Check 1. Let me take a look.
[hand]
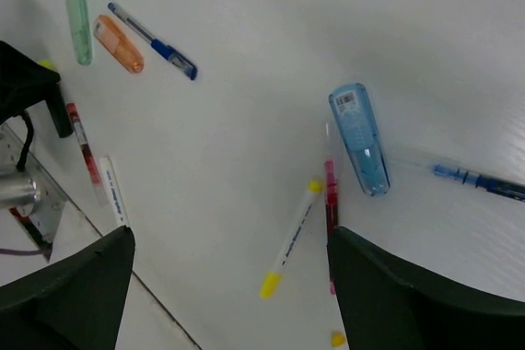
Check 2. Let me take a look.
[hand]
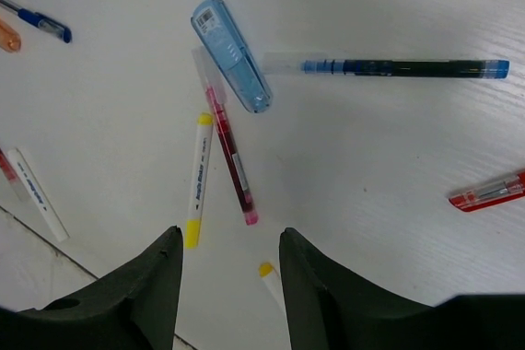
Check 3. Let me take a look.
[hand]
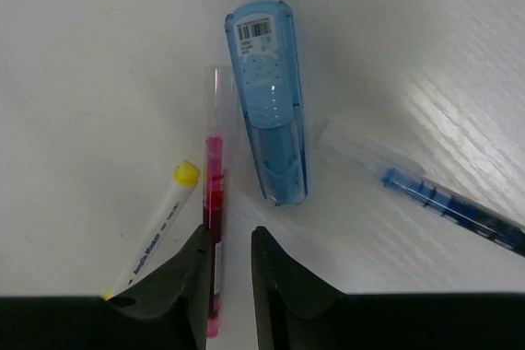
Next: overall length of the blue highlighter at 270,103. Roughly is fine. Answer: ~8 centimeters
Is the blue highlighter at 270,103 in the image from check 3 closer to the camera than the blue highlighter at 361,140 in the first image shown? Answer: yes
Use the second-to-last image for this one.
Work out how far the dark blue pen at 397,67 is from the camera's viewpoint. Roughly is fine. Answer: ~21 centimeters
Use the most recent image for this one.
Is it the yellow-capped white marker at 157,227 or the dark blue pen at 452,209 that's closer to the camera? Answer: the dark blue pen
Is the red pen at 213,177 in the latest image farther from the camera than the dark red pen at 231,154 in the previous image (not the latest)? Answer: no
